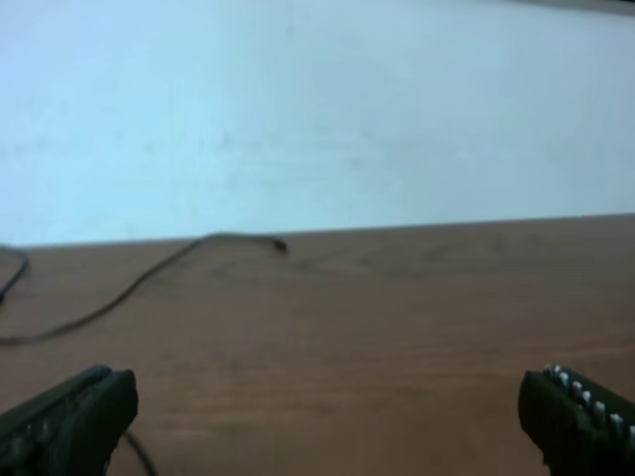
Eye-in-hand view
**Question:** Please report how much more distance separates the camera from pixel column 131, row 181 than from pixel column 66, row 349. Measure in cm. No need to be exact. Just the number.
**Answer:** 16

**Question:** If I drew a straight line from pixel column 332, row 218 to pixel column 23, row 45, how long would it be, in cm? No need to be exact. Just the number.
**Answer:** 45

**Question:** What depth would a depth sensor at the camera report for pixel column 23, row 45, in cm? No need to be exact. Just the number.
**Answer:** 49

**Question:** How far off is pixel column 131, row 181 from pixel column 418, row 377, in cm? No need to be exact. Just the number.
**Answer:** 44

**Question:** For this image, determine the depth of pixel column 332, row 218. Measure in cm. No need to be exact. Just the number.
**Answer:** 69

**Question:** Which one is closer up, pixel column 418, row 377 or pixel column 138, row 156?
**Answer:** pixel column 418, row 377

